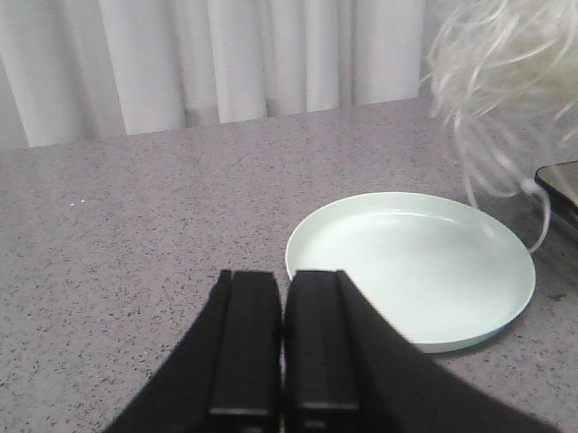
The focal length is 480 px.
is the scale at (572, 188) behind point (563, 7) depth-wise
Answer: yes
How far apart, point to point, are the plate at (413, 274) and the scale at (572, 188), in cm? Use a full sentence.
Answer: The vector from the plate at (413, 274) to the scale at (572, 188) has a length of 15.6 centimeters.
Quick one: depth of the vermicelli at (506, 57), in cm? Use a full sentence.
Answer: From where the picture was taken, the vermicelli at (506, 57) is about 26.3 centimeters away.
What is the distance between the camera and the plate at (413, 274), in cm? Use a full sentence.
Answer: The camera depth at the plate at (413, 274) is 38.2 centimeters.
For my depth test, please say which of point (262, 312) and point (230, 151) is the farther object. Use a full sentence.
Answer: Measured from the camera, the farther of point (262, 312) and point (230, 151) is point (230, 151).
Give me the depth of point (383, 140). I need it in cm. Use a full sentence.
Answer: The camera depth at point (383, 140) is 60.6 centimeters.
